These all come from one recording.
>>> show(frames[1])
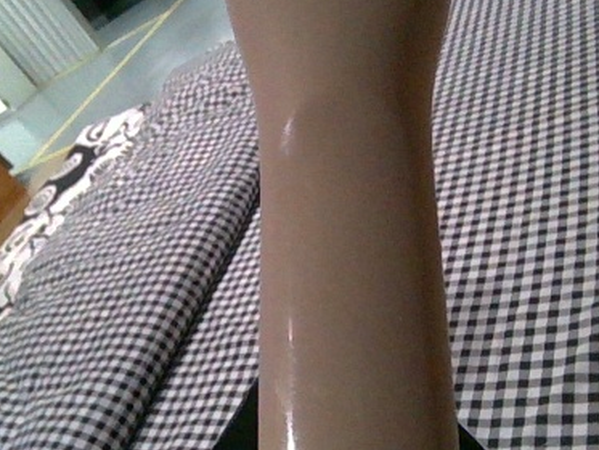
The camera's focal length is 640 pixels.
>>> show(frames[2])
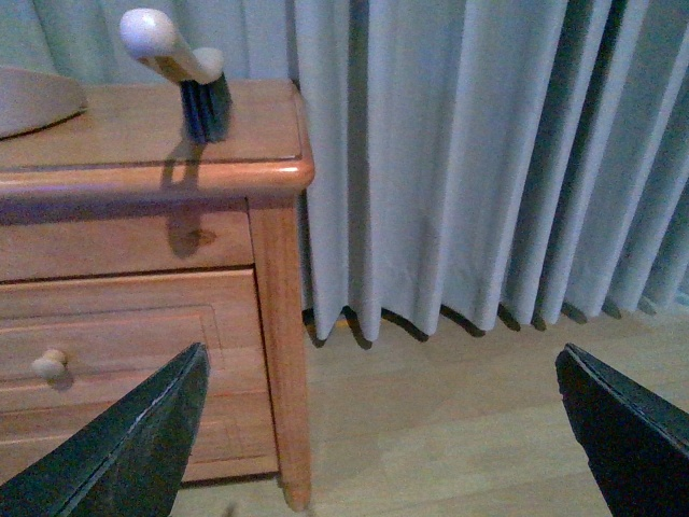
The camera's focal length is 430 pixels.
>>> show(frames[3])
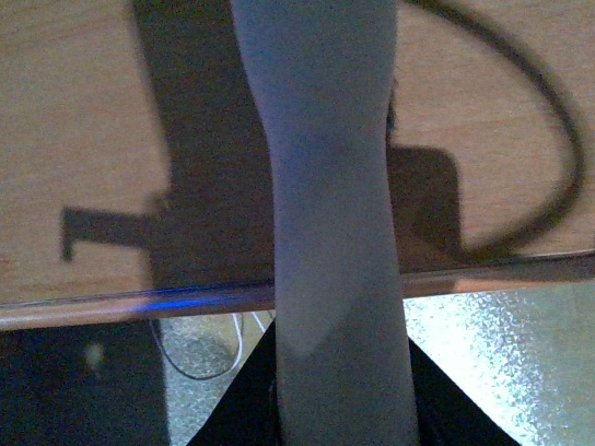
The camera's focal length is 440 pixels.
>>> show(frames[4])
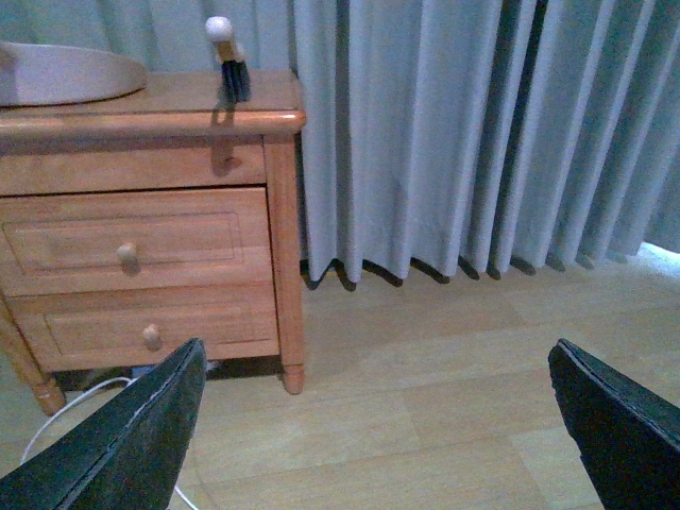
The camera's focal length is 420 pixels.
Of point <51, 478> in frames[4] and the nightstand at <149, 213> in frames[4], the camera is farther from the nightstand at <149, 213> in frames[4].
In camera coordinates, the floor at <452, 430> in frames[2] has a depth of 746 mm.
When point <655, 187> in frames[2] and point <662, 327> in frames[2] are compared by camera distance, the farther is point <662, 327> in frames[2].
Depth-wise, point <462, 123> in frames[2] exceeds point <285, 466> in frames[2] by 164 mm.
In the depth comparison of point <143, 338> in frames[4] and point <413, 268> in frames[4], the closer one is point <143, 338> in frames[4].
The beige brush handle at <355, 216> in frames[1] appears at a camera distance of 76 mm.
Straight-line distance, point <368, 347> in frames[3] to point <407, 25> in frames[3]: 117 mm.
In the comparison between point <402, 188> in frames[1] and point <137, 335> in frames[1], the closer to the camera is point <402, 188> in frames[1].
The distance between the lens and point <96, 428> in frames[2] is 72 mm.
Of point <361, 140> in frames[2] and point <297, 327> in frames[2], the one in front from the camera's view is point <297, 327> in frames[2].
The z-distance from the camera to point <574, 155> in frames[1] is 811 mm.
